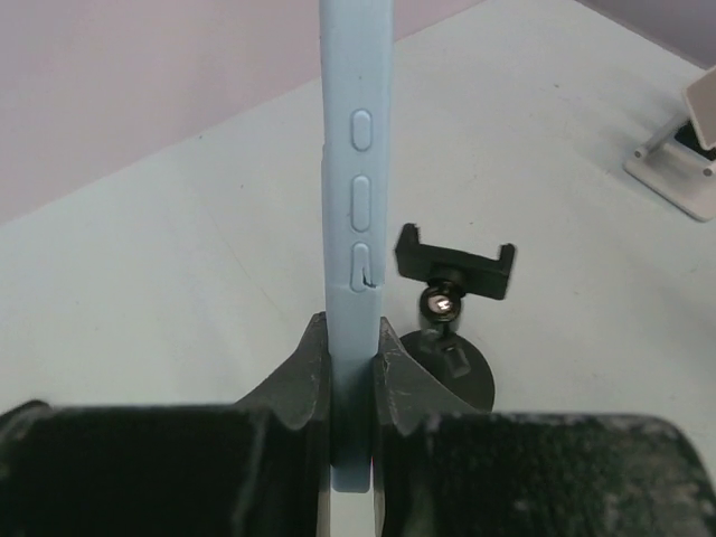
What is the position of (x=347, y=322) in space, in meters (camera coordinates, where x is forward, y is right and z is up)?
(0.103, -0.003, -0.012)

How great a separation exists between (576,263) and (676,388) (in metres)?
0.148

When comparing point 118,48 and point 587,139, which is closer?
point 118,48

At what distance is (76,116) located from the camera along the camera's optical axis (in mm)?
533

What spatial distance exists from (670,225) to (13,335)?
759 mm

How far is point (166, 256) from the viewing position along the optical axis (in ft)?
1.768

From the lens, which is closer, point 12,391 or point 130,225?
point 12,391

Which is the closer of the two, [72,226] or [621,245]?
[621,245]

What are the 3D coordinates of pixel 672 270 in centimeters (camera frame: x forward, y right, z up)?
(45.1, 32.4, 0.2)

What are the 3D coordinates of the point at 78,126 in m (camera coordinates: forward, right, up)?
(0.543, -0.355, 0.182)

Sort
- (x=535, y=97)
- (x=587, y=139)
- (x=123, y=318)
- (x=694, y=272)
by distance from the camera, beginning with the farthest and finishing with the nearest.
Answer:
(x=535, y=97)
(x=587, y=139)
(x=123, y=318)
(x=694, y=272)

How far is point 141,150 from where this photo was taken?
0.606 meters

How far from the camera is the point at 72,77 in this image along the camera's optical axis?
1.649ft

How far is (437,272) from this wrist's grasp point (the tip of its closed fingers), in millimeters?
135

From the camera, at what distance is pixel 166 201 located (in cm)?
59.0

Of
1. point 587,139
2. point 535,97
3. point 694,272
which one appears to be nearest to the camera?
point 694,272

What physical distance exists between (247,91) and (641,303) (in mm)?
565

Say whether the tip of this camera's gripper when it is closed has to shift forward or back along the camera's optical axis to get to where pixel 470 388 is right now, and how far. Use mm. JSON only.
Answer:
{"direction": "forward", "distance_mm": 251}

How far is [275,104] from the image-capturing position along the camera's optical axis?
668 millimetres

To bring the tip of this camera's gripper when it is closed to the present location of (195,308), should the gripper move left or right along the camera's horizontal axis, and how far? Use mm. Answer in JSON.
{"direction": "left", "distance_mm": 187}

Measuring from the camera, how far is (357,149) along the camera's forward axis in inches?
3.42

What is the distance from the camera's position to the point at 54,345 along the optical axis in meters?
0.490

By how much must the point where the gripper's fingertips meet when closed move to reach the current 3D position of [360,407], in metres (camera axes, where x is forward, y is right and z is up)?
(-0.042, 0.002, -0.016)

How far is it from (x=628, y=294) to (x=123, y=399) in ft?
1.733

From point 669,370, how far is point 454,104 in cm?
42.9

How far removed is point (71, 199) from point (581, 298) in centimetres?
66.4

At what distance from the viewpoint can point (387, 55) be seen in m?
0.080
